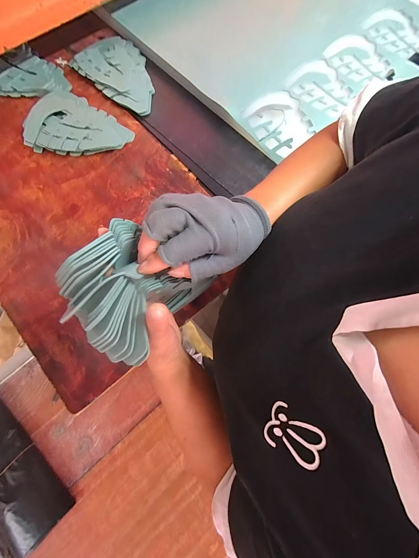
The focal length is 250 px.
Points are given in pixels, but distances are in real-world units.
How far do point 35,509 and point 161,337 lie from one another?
0.560 m

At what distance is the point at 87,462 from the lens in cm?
53.2

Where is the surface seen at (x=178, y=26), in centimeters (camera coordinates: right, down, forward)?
(-7.8, -63.9, 61.9)

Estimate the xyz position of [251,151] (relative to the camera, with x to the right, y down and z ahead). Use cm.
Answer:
(8.7, -26.2, 50.5)

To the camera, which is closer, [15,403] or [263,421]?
[263,421]

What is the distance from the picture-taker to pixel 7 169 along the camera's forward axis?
1.622 ft

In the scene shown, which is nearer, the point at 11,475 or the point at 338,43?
the point at 11,475

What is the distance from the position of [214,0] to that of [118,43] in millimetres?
279

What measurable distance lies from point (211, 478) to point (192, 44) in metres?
0.933

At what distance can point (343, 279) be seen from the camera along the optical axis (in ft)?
0.580

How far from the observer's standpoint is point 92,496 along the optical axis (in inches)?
19.92

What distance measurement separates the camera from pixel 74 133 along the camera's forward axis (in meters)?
0.488

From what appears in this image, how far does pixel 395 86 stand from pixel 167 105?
0.444 m

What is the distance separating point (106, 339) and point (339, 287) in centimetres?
18.1

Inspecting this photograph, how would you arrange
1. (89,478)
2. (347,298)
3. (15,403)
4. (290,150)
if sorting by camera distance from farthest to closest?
(15,403)
(89,478)
(290,150)
(347,298)

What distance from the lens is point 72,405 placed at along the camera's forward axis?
1.231ft

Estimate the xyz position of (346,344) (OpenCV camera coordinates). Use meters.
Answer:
(0.088, 0.042, 0.157)

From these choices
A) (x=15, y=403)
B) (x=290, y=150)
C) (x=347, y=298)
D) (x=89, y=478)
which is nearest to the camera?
(x=347, y=298)

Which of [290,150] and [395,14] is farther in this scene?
[395,14]

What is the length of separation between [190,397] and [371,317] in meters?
0.207

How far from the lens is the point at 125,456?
530mm

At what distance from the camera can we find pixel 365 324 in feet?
0.496

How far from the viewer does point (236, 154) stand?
49.7 cm
